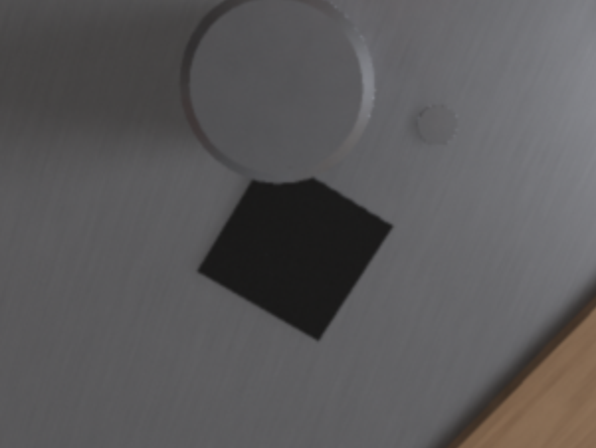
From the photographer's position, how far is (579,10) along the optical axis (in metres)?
0.378

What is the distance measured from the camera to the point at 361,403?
42.9 centimetres

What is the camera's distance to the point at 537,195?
15.71 inches

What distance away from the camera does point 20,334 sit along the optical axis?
0.428 metres

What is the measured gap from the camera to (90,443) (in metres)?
0.441

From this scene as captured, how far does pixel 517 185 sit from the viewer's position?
1.307ft

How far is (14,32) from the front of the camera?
1.293ft

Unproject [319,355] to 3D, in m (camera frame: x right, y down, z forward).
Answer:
(0.012, 0.069, 0.424)

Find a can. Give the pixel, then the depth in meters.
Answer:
(278,84), 0.273 meters

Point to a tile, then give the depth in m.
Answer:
[296, 250], 0.409 m

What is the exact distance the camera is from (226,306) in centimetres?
42.0
